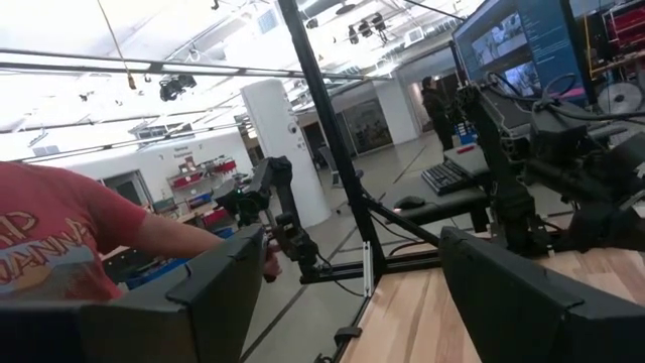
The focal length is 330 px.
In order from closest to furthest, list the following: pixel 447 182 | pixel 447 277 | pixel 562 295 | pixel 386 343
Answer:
pixel 562 295 < pixel 447 277 < pixel 386 343 < pixel 447 182

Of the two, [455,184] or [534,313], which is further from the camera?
[455,184]

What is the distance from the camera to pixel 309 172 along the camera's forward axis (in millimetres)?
4509

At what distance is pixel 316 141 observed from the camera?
5.295 metres

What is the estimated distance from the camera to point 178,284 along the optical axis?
6.6cm

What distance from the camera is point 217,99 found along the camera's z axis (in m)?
5.321

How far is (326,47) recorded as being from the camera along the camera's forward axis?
5.191m

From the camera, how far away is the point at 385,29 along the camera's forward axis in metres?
5.186

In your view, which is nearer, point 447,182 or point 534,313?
point 534,313

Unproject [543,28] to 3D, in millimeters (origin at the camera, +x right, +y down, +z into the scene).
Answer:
(610, -425, 893)

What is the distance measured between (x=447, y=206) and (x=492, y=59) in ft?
1.898

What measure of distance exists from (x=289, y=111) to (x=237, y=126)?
1.458m

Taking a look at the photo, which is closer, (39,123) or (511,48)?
(511,48)

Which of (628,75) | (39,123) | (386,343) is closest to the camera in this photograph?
(386,343)

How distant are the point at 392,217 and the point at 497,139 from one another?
1.020 ft

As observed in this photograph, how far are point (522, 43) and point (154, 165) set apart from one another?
16.969 feet

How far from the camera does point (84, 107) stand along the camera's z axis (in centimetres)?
452.2

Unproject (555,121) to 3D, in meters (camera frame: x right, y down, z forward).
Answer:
(0.310, -0.082, 0.430)

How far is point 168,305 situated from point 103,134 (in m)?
5.791

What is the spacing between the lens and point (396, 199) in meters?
1.333

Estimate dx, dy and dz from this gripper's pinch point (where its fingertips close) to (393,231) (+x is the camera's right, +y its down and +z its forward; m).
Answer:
(0.214, 0.134, 0.924)

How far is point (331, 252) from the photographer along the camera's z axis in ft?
11.484

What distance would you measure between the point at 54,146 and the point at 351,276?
211.30 inches

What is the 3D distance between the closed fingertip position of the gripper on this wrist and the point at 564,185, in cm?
46.5

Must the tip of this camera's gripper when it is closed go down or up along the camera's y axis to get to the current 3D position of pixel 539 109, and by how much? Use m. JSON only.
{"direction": "up", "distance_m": 0.121}

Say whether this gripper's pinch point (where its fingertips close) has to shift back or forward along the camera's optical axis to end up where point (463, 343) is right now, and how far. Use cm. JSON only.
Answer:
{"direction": "forward", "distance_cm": 45.9}

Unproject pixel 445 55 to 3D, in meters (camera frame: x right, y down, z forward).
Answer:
(2.079, -2.135, 5.474)
